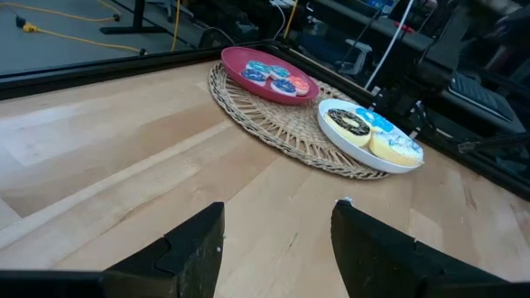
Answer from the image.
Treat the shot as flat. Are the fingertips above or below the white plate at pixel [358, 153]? Below.
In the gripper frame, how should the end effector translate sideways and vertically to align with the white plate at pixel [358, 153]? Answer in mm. 161 mm to the right, then 76 mm down.
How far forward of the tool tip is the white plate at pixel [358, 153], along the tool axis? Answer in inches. 12.7 in.
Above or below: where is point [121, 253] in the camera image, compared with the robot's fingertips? Below.
